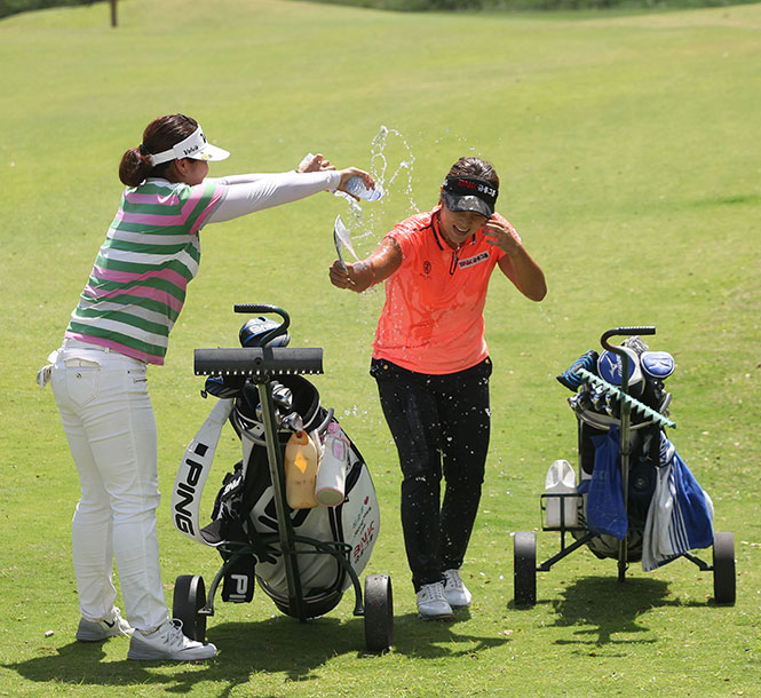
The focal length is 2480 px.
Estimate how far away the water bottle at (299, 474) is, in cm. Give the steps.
Edges: (301, 430), (301, 509)
True size ≈ 31.7 cm
Size in pixels = 509 - 430 = 79 px
Distance = focal length * true size / size in pixels = 2480 * 31.7 / 79 = 995.1 cm
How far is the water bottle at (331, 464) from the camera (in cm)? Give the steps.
Edges: (335, 421), (329, 507)
True size ≈ 34.8 cm
Size in pixels = sqrt((335 - 329)^2 + (507 - 421)^2) = 86 px
Distance = focal length * true size / size in pixels = 2480 * 34.8 / 86 = 1003.5 cm
